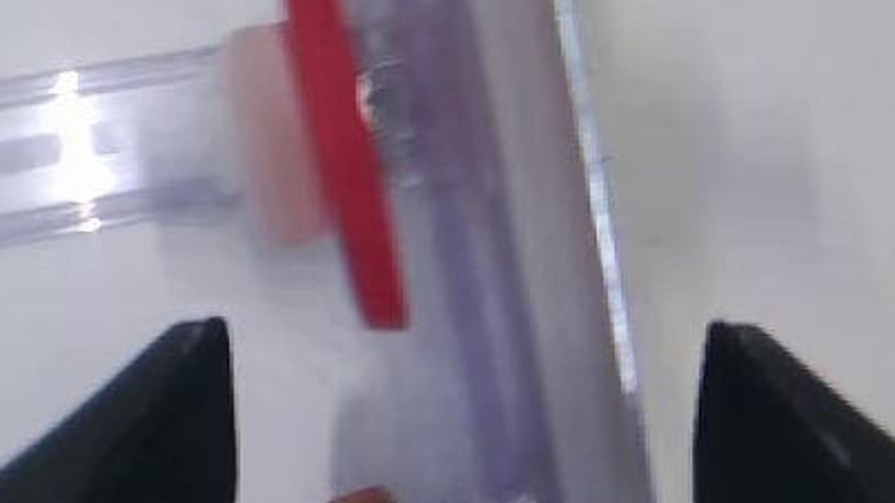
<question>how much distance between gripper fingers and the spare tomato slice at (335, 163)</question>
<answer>Around 46 millimeters, I'd say.</answer>
